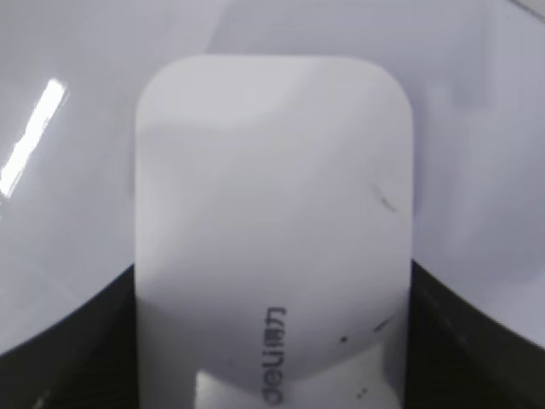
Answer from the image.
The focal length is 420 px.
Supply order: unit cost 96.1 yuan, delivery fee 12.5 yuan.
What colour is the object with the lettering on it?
It is white.
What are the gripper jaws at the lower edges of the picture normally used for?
Grasping and holding objects.
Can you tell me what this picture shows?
A white, rounded rectangular object marked "deli" sits between dark gripper jaws in front of a pale, shiny surface.
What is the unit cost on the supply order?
96.1 yuan
Which one is closer to the lens, point (425, 138) or the eraser at pixel (272, 221), in this image?
The eraser at pixel (272, 221)
quick q: point (169, 351) under 15 centimetres from the cam?
Yep
